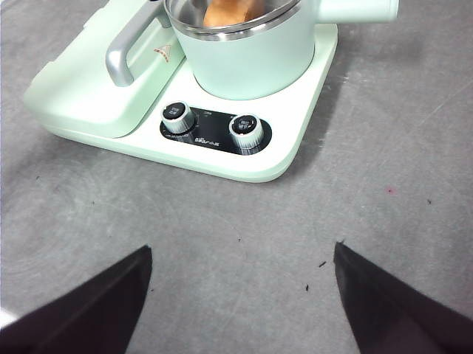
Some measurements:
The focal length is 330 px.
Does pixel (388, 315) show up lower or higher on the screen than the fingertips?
Lower.

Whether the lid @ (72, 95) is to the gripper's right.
No.

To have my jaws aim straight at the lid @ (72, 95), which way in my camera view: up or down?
Up.

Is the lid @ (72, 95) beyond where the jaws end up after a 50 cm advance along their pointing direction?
No.

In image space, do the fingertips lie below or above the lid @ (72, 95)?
Below.

